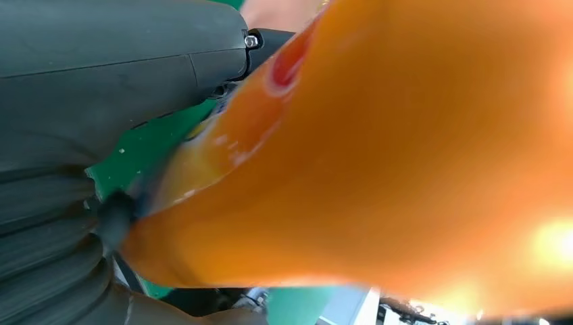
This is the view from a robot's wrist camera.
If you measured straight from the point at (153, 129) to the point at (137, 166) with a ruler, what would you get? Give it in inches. Around 1.5 inches.
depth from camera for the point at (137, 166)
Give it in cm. Around 27.1 centimeters.
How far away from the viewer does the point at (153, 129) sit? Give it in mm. Around 279 millimeters.
